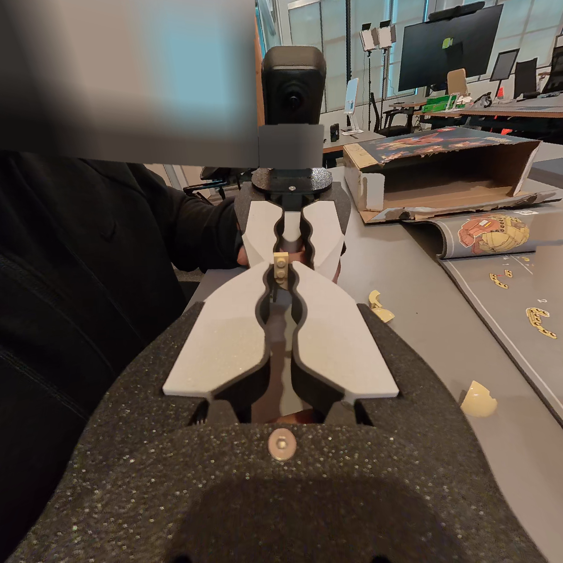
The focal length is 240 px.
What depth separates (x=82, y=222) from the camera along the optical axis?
0.200 meters

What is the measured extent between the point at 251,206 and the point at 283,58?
0.319 feet

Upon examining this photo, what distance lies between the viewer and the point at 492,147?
1.428ft

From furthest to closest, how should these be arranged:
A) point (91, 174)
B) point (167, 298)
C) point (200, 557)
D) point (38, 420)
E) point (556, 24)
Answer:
point (556, 24)
point (167, 298)
point (91, 174)
point (38, 420)
point (200, 557)

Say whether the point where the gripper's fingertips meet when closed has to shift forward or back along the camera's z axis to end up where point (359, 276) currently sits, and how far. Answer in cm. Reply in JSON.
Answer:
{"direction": "forward", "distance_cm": 14.1}

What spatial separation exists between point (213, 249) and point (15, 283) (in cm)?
21.1

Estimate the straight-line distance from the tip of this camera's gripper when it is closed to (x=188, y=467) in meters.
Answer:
0.110

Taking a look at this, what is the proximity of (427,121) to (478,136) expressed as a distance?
3.732 meters

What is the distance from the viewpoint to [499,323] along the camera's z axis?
0.197 metres

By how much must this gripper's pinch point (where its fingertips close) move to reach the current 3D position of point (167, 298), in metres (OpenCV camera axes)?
(-0.135, 0.029, 0.137)

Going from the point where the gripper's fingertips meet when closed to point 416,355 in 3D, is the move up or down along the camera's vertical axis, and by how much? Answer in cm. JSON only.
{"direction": "down", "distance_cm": 3.3}

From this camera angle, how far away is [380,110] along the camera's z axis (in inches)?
183.77

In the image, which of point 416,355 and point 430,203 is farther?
point 430,203

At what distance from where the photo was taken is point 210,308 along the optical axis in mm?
92

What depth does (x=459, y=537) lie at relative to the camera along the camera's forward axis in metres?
0.039

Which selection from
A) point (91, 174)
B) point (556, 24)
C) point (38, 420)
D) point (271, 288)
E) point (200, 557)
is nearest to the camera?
point (200, 557)

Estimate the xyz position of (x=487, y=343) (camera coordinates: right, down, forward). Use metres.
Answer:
(0.165, 0.049, 0.189)

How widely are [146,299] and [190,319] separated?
19.4 cm

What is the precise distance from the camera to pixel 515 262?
0.819 ft

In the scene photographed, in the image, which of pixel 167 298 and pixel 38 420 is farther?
pixel 167 298

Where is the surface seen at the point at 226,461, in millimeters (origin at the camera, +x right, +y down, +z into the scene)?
(-11, 36, 47)

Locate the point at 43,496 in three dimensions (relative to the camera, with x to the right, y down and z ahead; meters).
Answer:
(-0.147, 0.133, 0.146)

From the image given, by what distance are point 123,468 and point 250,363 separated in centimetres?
3.5

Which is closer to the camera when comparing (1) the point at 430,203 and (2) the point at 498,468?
(2) the point at 498,468

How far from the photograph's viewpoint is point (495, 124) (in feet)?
7.002

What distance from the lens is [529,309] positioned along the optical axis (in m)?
0.203

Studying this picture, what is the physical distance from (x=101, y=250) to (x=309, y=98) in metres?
0.211
